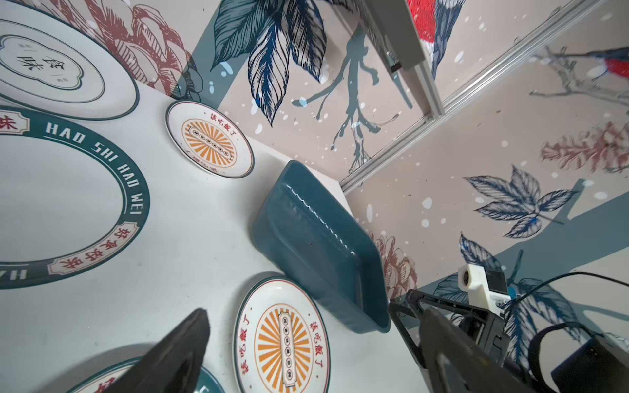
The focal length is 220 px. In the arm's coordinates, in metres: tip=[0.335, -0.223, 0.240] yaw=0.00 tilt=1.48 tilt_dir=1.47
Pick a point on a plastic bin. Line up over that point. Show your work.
Plastic bin: at (316, 245)
Going straight down, the gripper lands: below the picture
Gap right in the picture: about 0.229 m
Gap up in the picture: about 0.316 m
Picture right, in the arm's axes = (cos(yaw), sin(yaw)) = (cos(0.00), sin(0.00)) = (1.000, 0.000)
Picture up, in the arm's axes = (-sin(yaw), cos(yaw)) = (0.000, 1.000)
Move = gap right * picture right + gap up * picture up = 0.229 * (1.000, 0.000) + 0.316 * (0.000, 1.000) = (0.229, 0.316) m
New position = tip + move = (0.335, -0.223) + (0.229, 0.316) = (0.564, 0.093) m
Distance to move = sqrt(0.229^2 + 0.316^2) = 0.390 m
Lined up already (within 0.02 m)? 0.390 >= 0.02, so no
